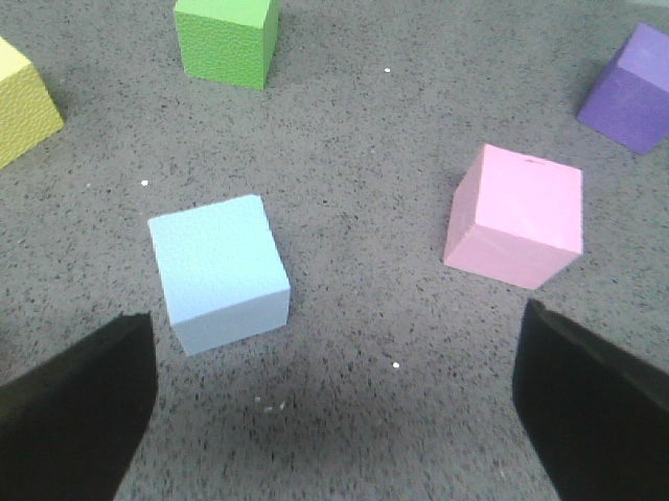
- In the camera's image, would moving the purple cube at (625, 106) straight to the left head it toward the blue block at (226, 287)?
a) yes b) no
- a)
- If the blue block at (226, 287) tows the purple cube at (625, 106) behind it, which way is the pair heading in the image, left or right?
a) right b) left
- b)
